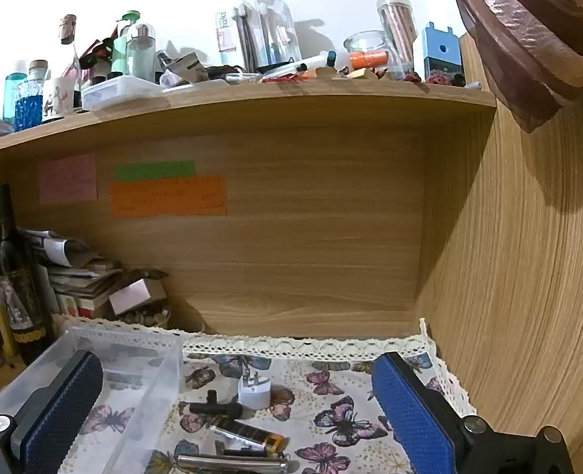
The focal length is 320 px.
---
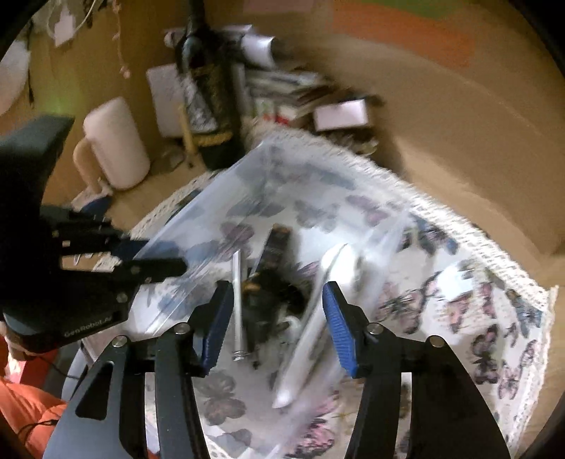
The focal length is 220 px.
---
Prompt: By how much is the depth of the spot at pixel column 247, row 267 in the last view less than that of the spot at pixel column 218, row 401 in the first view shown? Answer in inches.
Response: 5.6 in

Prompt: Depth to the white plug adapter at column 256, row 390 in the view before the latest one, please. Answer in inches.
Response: ~13.4 in

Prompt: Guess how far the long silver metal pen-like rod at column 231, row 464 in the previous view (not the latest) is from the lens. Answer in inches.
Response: ~9.6 in

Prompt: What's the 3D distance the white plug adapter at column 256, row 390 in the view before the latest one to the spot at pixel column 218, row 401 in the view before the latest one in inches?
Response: ~2.2 in

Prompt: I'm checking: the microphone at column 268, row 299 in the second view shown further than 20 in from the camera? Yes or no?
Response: no

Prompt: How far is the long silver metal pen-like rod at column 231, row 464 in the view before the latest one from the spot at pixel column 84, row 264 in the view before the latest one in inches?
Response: ~16.1 in

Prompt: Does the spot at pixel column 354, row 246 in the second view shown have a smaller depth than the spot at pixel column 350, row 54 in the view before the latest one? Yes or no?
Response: yes

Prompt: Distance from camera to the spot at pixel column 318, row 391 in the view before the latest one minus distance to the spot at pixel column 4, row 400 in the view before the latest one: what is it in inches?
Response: ~7.0 in

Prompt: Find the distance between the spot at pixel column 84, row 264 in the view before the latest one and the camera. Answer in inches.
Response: ~18.3 in

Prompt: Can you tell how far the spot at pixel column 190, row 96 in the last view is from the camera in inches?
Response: ~8.8 in

